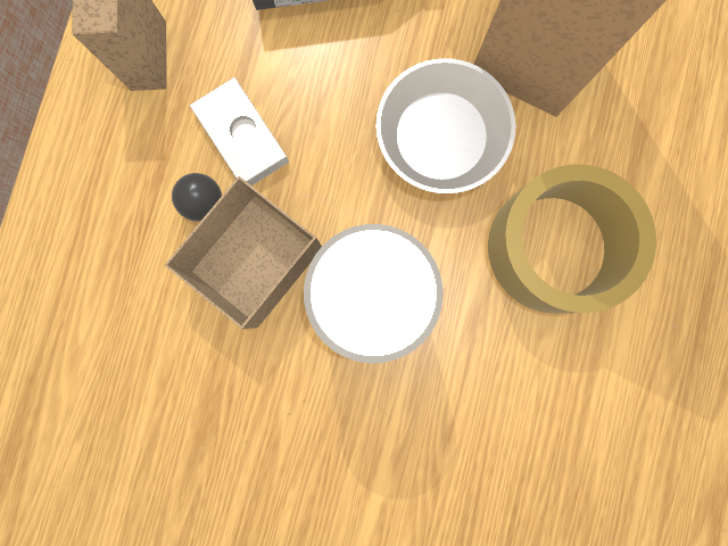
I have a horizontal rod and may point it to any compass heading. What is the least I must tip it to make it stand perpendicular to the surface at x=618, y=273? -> 0°
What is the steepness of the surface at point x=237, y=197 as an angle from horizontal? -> 90°
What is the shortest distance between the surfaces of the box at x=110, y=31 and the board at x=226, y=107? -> 29 millimetres
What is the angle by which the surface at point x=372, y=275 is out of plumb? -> 90°
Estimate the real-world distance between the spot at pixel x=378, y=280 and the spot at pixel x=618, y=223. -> 194 millimetres
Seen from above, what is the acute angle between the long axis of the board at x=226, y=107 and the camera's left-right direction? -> 57°
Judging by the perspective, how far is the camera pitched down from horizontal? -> 85°
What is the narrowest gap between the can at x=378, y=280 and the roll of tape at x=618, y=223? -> 56 millimetres
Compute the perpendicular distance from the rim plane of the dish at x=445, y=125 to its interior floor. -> 20 millimetres
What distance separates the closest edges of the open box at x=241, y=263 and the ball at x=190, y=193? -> 8 millimetres
